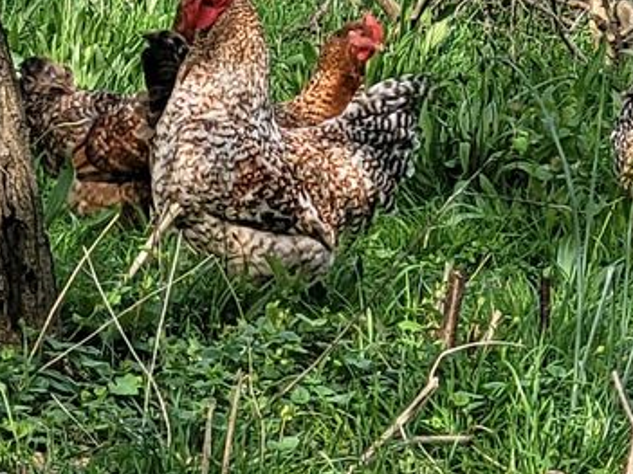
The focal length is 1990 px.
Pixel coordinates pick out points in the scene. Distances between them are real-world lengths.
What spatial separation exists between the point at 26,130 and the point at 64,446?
29.5 inches

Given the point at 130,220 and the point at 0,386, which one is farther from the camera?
the point at 130,220

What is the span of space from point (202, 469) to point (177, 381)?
510 mm

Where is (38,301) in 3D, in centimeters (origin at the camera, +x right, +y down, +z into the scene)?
(-63, 15, 453)

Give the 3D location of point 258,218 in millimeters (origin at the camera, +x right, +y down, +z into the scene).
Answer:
(-151, -47, 5243)

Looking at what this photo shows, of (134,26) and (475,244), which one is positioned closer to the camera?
(475,244)

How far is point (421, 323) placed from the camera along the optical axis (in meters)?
5.07

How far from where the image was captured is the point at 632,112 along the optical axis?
5957mm

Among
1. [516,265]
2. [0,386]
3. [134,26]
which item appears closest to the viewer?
[0,386]

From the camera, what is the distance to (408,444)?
4.34m

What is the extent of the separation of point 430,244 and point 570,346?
865mm

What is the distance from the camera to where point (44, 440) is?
14.0ft

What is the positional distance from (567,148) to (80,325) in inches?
84.0

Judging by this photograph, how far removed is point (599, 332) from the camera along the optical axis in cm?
489

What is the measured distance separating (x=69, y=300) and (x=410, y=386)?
0.83 m

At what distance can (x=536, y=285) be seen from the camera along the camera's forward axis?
17.5 feet

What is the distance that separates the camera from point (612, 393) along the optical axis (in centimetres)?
458

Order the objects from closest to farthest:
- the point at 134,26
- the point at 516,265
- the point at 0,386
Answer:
the point at 0,386, the point at 516,265, the point at 134,26

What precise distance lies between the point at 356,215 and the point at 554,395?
3.67ft

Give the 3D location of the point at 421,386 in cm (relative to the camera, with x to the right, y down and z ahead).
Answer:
(24, 34, 460)

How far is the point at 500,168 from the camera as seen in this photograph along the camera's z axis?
6.04 metres

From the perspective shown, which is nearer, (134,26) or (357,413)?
(357,413)

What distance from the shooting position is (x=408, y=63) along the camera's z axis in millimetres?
6844
